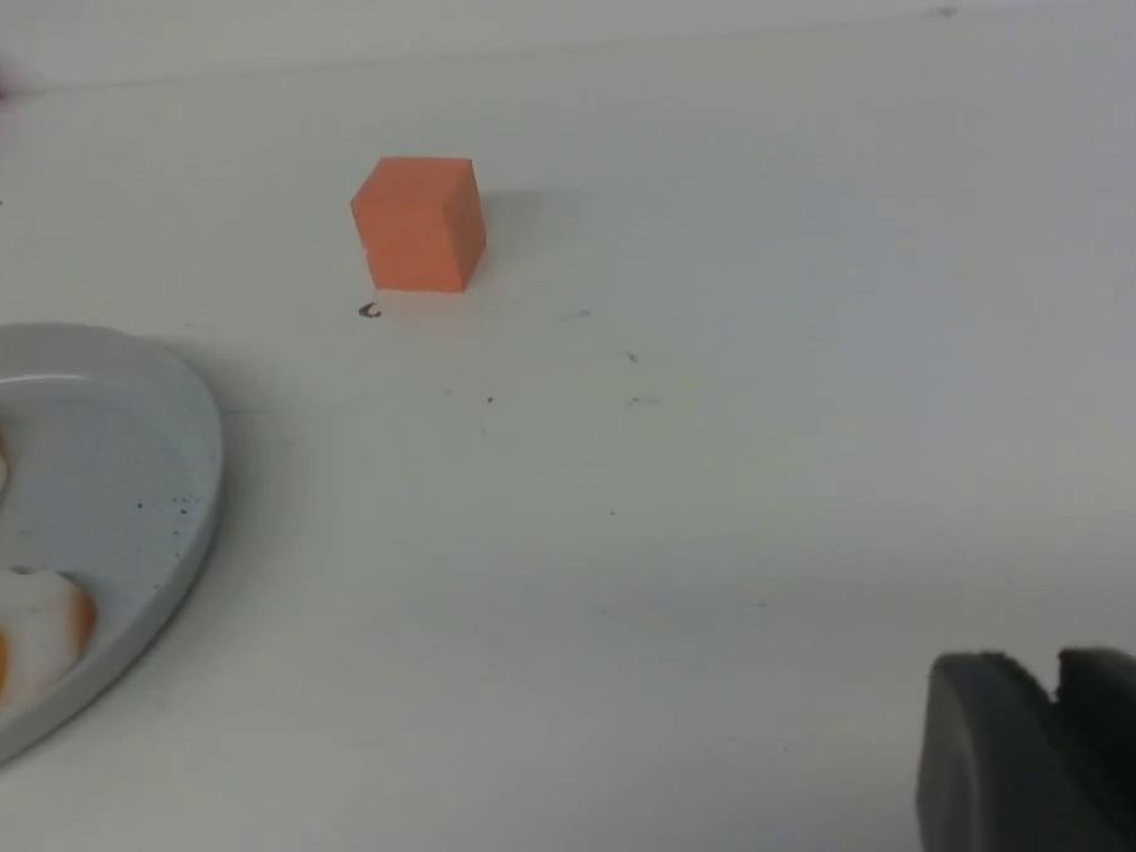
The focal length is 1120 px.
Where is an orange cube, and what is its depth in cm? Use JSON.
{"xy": [419, 223], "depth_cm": 39.1}
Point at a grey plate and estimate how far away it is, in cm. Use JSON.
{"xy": [136, 422], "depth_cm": 36.9}
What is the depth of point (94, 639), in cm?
30.3
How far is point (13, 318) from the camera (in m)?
0.427
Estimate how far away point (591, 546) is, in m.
0.313
